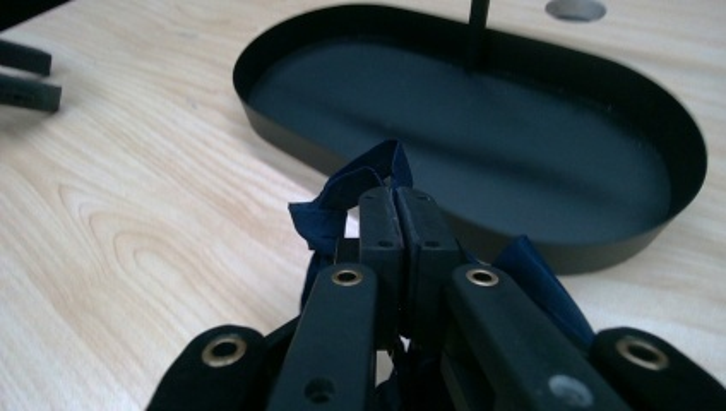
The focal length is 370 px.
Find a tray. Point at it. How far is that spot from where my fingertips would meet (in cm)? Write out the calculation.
Where the fingertips would meet: at (391, 227), depth ≈ 11.2 cm
Tray: at (555, 148), depth ≈ 22.4 cm
Forward = object depth − fingertip depth = 22.4 − 11.2 = 11.2 cm
Right of the fingertips ≈ 10.8 cm
Down from the fingertips ≈ -4.1 cm
Total distance = √(forward² + right² + down²) = √(11.2² + 10.8² + (-4.1)²) = 16.1 cm
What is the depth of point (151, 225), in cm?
22.4
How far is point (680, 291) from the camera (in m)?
0.167
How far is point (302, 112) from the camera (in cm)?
27.3
